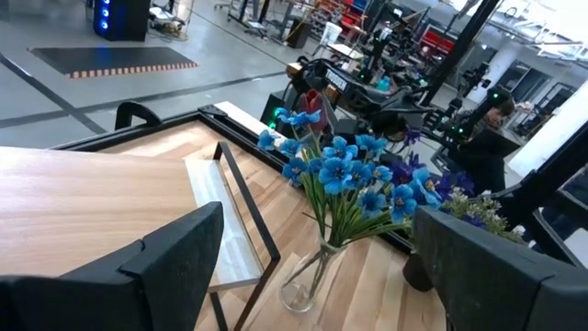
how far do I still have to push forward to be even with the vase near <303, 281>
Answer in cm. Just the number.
31.5
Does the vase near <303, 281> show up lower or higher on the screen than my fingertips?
lower
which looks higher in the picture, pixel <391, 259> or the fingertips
the fingertips
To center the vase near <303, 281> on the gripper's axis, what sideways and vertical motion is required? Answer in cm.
0.2 to the right; 30.2 down
